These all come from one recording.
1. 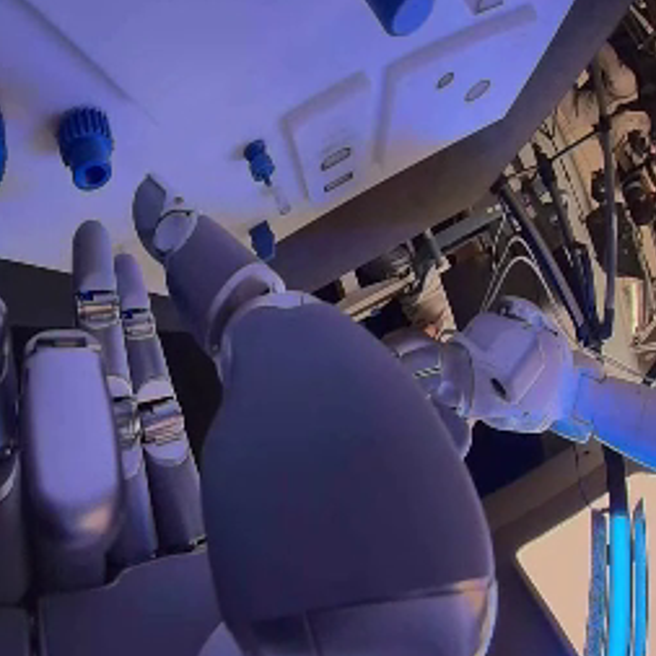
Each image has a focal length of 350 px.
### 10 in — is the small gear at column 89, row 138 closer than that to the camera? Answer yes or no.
yes

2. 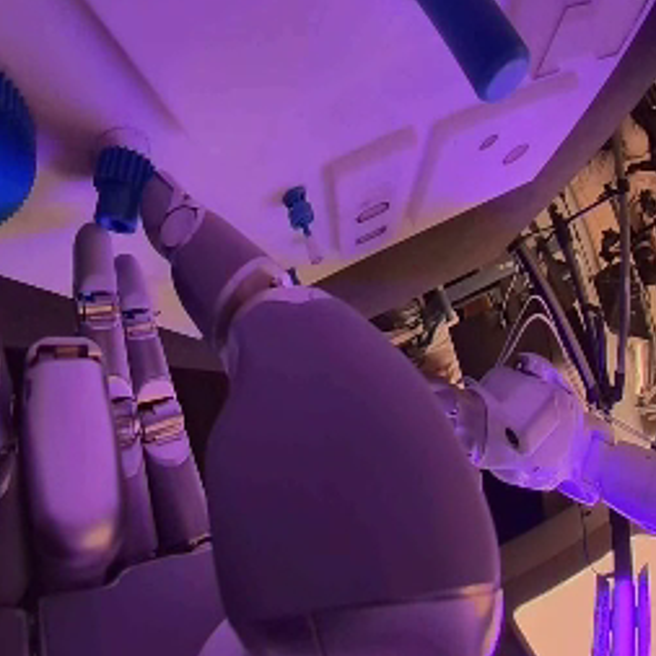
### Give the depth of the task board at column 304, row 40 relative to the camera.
roughly 4.1 in

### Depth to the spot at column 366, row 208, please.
roughly 9.4 in

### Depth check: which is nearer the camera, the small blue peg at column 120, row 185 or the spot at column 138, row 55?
the spot at column 138, row 55

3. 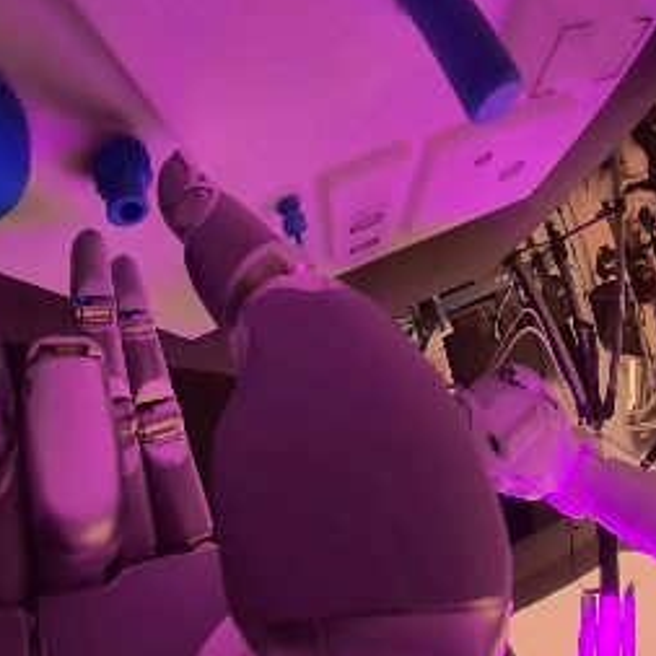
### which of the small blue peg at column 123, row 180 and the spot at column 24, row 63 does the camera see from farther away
the small blue peg at column 123, row 180

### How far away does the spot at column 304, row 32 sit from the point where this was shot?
roughly 3.9 in

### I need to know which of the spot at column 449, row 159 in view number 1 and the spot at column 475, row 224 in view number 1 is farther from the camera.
the spot at column 475, row 224 in view number 1

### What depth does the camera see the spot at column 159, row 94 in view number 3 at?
roughly 3.7 in

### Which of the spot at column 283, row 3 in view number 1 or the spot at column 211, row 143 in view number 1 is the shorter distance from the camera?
the spot at column 283, row 3 in view number 1

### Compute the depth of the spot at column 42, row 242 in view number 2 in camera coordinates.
roughly 4.9 in

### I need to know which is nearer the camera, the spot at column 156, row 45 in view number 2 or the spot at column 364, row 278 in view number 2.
the spot at column 156, row 45 in view number 2

